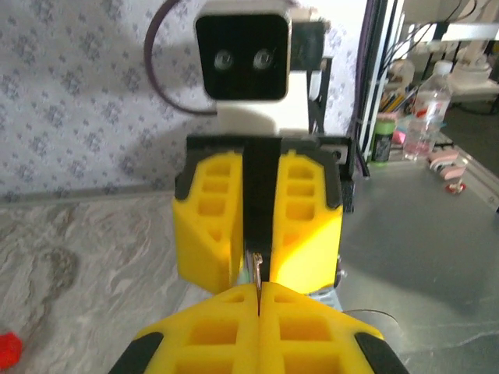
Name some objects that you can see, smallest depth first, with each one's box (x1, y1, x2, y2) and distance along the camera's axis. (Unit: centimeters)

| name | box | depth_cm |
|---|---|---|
| red object | [446, 183, 466, 194] | 65.0 |
| clear plastic bottle | [413, 61, 452, 122] | 67.8 |
| pink plastic object | [440, 166, 465, 180] | 68.1 |
| pink plastic object | [428, 150, 458, 169] | 71.7 |
| pink plastic object | [392, 130, 405, 145] | 81.5 |

